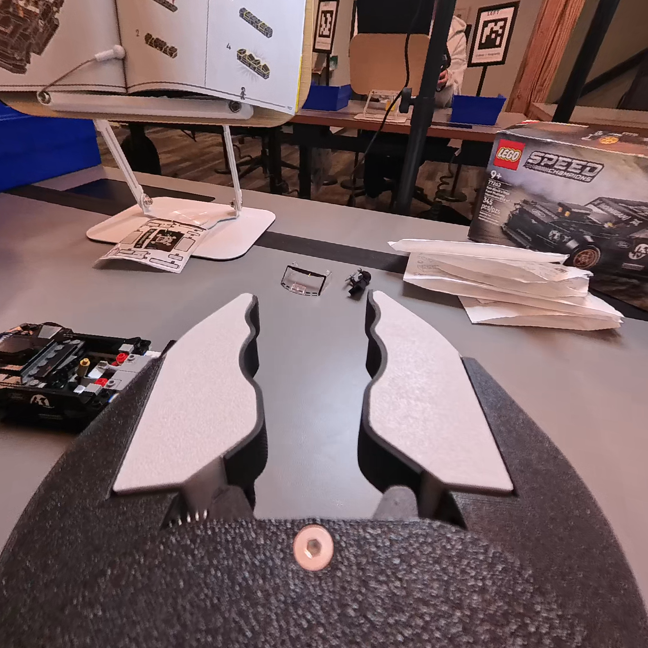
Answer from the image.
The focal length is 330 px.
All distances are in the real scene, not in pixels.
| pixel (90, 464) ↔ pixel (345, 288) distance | 31.9 cm |
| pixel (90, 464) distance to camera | 6.4 cm |
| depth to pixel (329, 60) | 240.5 cm |
